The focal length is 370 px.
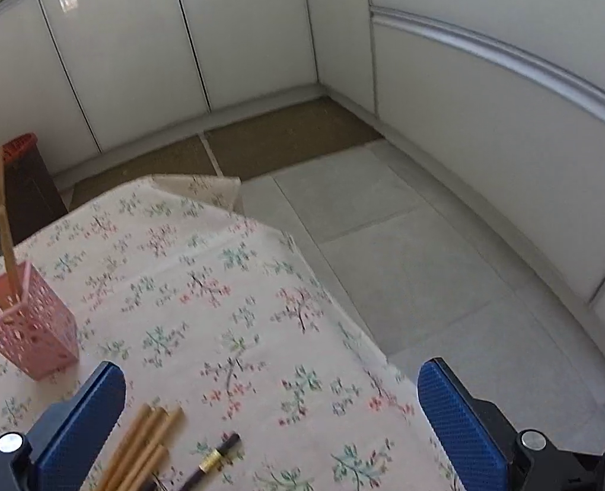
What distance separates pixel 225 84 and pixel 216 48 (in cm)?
13.6

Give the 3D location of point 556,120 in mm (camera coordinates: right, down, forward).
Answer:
(396, -197, 442)

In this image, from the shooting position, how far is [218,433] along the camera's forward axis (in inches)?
10.42

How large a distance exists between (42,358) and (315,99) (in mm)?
1273

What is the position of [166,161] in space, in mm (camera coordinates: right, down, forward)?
(-446, -284, 1137)

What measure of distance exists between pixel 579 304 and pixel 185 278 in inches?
26.09

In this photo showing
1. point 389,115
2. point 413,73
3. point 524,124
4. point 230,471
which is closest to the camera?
point 230,471

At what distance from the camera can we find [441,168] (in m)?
0.851

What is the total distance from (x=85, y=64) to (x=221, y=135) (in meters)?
0.539

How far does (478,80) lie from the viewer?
57.3 centimetres

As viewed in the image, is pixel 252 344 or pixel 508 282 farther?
pixel 508 282

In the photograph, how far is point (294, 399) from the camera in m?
0.282

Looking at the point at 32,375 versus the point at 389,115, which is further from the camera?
the point at 389,115

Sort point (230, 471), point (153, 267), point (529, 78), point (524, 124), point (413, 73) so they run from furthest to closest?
point (413, 73)
point (524, 124)
point (529, 78)
point (153, 267)
point (230, 471)

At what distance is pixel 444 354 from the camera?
568 millimetres

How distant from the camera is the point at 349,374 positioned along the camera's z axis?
29.2cm

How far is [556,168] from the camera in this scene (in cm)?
48.0

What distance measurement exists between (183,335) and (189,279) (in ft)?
0.244

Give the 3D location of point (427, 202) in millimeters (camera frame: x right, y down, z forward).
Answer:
(303, -106, 849)

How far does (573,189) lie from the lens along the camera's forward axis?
18.00 inches

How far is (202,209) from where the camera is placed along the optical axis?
0.477 meters

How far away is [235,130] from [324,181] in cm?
45.9

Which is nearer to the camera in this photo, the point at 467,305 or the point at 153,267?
the point at 153,267
